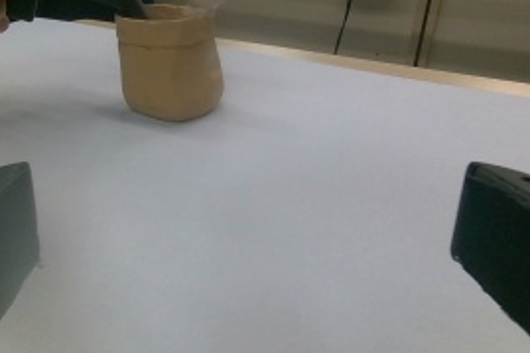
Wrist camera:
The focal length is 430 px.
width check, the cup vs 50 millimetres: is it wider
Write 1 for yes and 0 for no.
1

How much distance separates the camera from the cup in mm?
Approx. 316 millimetres

